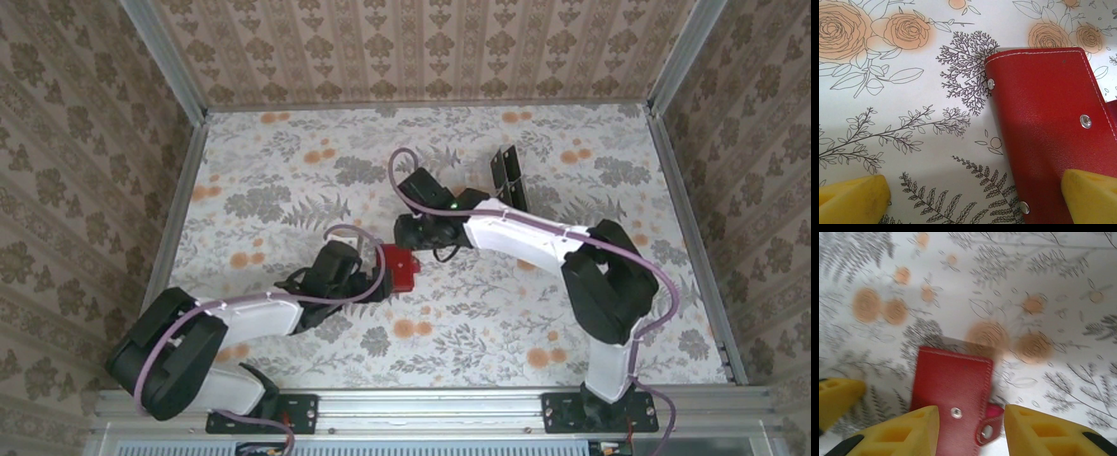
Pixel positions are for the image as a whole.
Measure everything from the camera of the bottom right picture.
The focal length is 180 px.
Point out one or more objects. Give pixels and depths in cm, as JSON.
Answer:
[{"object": "card holder", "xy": [952, 380], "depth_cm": 16.1}]

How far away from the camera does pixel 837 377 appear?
22.2cm

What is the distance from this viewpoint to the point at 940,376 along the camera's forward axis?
0.16m

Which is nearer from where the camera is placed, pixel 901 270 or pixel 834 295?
pixel 901 270

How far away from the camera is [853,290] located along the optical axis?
21.4cm

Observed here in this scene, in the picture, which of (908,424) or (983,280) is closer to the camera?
(908,424)

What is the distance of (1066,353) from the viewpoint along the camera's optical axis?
0.15m

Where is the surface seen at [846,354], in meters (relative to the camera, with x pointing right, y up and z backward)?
(-0.149, -0.013, -0.218)

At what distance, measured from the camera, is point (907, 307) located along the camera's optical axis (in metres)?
0.19

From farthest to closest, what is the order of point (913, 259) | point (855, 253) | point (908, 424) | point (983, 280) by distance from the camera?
point (855, 253), point (913, 259), point (983, 280), point (908, 424)

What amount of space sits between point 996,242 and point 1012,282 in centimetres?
4.1

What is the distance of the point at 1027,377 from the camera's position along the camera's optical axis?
0.16 metres

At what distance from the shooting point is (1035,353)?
15.9cm

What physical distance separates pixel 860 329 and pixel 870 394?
7.6cm

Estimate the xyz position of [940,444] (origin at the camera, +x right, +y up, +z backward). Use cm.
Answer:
(-2.6, -9.2, -16.4)

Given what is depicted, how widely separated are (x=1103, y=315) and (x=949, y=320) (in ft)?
0.43

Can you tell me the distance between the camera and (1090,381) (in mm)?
147

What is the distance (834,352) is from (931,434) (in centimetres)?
21.1
